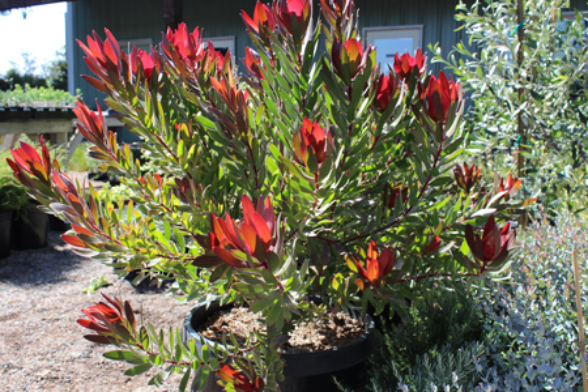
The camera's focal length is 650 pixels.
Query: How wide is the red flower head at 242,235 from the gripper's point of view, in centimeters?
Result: 9.9 centimeters wide.
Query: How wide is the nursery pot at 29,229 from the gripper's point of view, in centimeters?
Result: 24.8 centimeters wide.
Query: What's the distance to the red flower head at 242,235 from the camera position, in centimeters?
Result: 106.2 centimeters.
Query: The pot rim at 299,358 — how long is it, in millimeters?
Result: It's 430 millimeters long.
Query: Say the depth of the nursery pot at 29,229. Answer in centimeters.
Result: The nursery pot at 29,229 sits about 358.1 centimeters away.
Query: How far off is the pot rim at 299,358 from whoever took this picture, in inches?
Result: I'd estimate 57.9 inches.
